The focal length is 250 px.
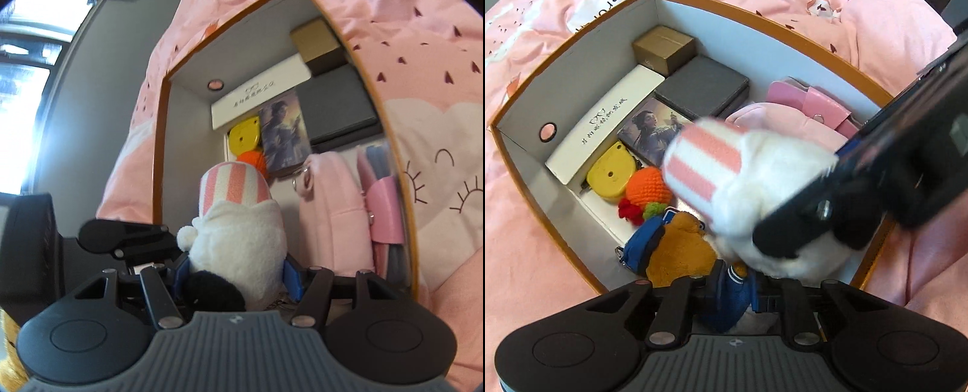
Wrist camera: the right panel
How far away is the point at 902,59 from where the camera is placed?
25.0 centimetres

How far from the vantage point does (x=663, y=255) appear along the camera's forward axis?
164mm

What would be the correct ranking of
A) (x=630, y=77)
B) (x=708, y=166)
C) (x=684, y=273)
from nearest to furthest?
(x=708, y=166), (x=684, y=273), (x=630, y=77)

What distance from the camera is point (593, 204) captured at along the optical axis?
228 mm

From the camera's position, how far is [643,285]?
0.091 meters

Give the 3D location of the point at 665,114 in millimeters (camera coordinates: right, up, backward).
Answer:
(-62, 84, -238)

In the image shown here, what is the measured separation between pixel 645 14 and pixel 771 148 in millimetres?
237

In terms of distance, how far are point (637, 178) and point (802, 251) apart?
0.160m

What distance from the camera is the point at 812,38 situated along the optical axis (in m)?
0.282

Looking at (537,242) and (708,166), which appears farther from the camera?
(537,242)

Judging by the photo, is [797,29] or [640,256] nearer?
[640,256]

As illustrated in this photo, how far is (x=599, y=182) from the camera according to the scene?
221mm

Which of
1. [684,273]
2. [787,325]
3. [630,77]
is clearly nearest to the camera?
[787,325]

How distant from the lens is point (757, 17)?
0.549ft

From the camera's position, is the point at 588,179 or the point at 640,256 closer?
the point at 640,256

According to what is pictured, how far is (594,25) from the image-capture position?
0.174 metres

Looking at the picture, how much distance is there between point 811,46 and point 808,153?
12.0cm

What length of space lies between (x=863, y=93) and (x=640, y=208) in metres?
0.208

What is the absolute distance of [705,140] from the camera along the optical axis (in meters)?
0.123

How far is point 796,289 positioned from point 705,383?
5.5 cm

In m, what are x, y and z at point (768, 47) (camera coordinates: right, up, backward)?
(0.036, 0.134, -0.190)

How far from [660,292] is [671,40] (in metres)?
0.255

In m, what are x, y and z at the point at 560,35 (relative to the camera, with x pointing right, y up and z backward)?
(-0.304, 0.297, -0.299)
